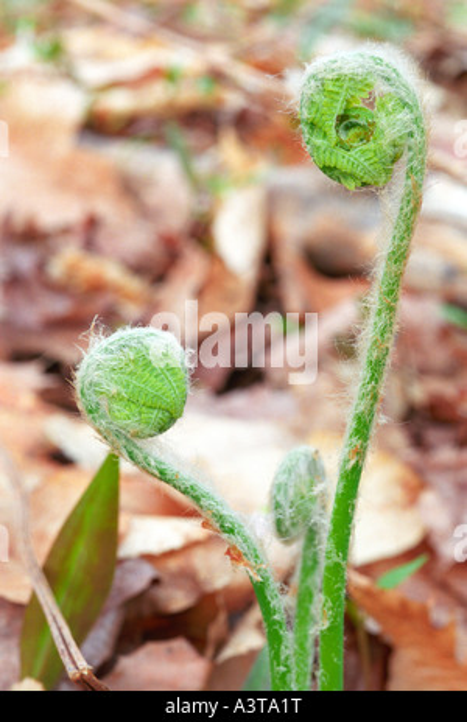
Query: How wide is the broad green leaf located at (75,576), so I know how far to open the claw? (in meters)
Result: 0.016 m
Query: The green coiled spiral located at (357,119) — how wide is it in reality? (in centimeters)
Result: 2.5 cm
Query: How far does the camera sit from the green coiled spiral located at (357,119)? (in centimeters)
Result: 26.8 cm
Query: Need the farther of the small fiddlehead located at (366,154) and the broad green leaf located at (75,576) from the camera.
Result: the broad green leaf
